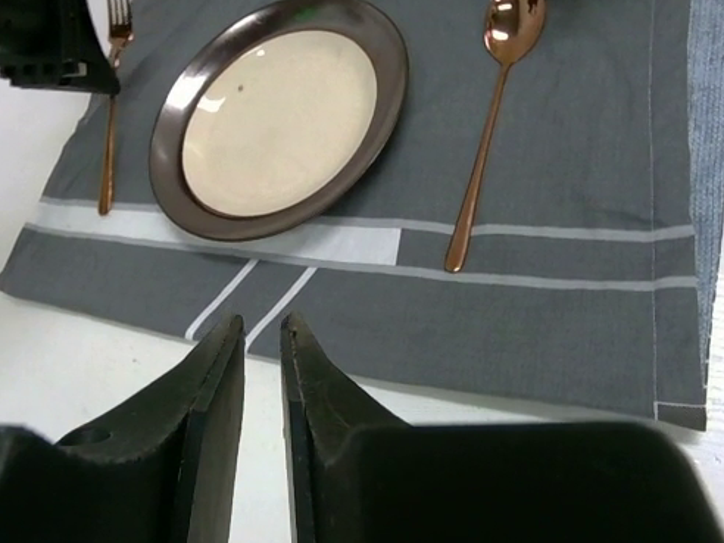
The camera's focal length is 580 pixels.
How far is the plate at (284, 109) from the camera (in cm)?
43.5
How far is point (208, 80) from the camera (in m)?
0.507
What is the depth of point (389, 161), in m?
0.403
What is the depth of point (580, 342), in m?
0.298
